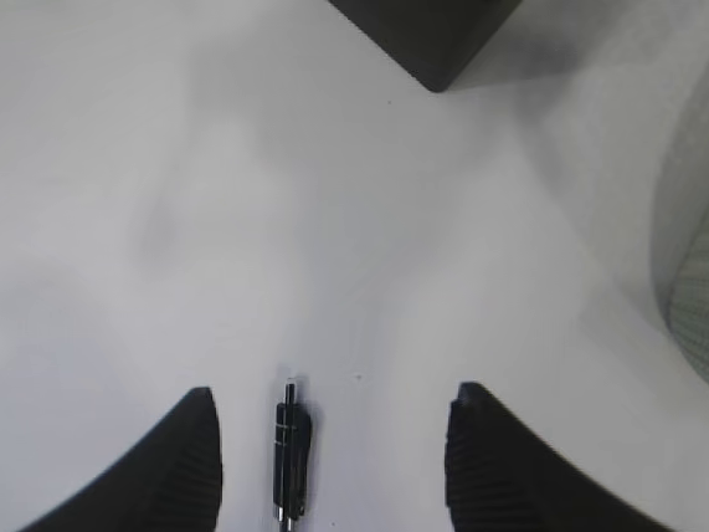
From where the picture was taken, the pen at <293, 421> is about 265mm away.
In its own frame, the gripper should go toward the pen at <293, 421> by 14mm left and 94mm down.
